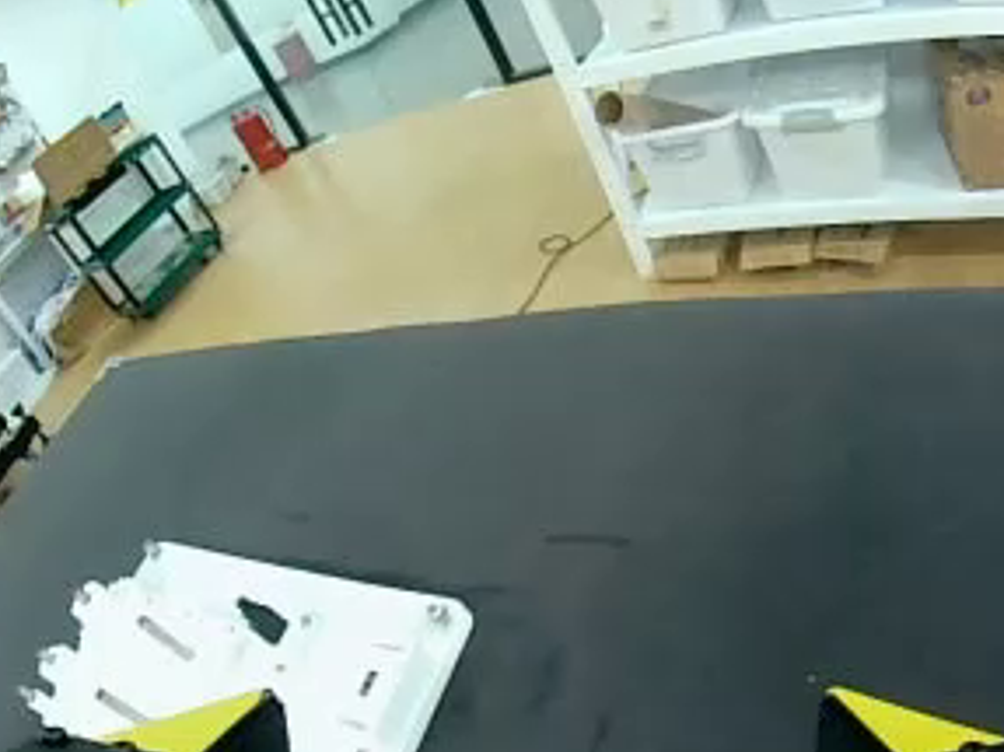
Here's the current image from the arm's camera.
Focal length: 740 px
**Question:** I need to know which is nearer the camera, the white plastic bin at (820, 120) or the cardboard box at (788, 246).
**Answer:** white plastic bin

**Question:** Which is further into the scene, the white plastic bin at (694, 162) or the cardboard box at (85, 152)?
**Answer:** cardboard box

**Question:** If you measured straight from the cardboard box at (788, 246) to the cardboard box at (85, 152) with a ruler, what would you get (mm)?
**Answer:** 2890

